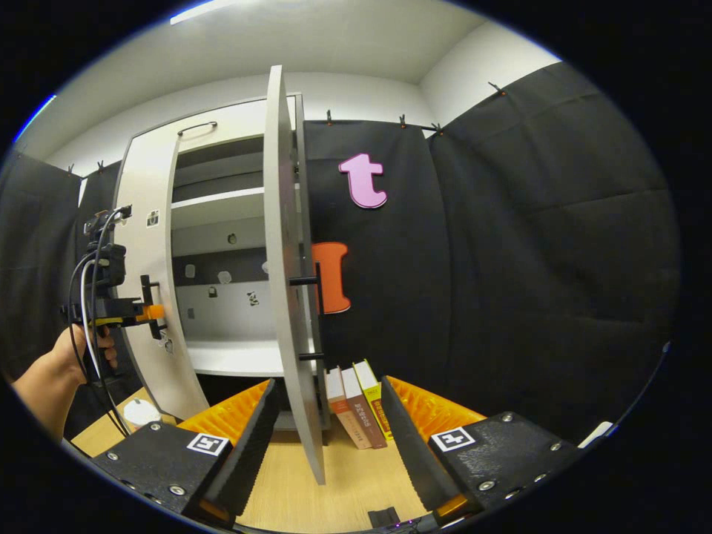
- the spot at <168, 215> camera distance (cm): 33.1
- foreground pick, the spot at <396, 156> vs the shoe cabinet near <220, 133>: shoe cabinet near <220, 133>
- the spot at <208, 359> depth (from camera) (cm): 53.0
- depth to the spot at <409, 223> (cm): 97.4
